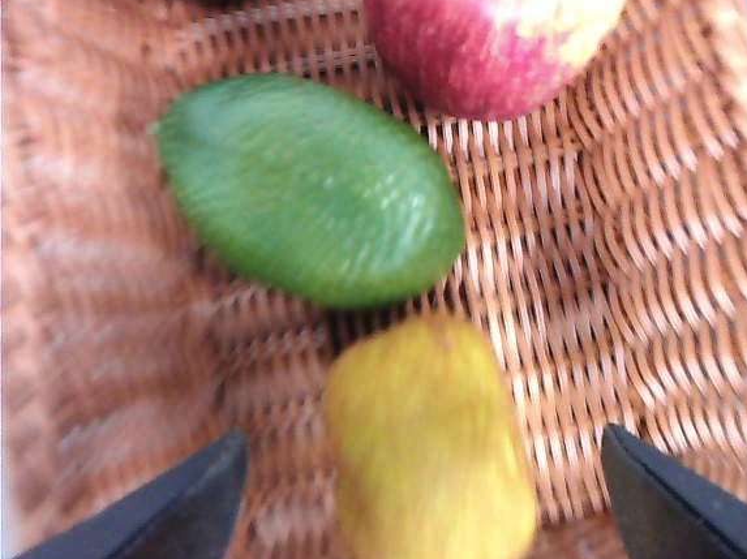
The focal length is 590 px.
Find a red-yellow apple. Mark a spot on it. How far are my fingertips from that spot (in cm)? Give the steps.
Where the fingertips would meet: at (431, 443), depth: about 12.3 cm
Red-yellow apple: at (489, 39), depth: about 14.5 cm
Ahead = object depth - fingertip depth = 14.5 - 12.3 = 2.2 cm
Right of the fingertips: about 1.4 cm
Down from the fingertips: about -9.4 cm
Distance = sqrt(ahead^2 + right^2 + down^2) = sqrt(2.2^2 + 1.4^2 + (-9.4)^2) = 9.8 cm
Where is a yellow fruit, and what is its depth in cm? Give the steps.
Position in the image: (430, 471)
Edge pixels: (335, 474), (526, 445)
Size in the image = sqrt((526 - 335)^2 + (474 - 445)^2) = 193 px
Actual size: about 5.0 cm
Distance = focal length * actual size / size in the image = 590 * 5.0 / 193 = 15.3 cm
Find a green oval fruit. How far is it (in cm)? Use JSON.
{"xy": [313, 192], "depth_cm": 14.3}
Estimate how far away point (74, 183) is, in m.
0.15
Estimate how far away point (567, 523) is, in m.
0.19
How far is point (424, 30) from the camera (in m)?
0.15
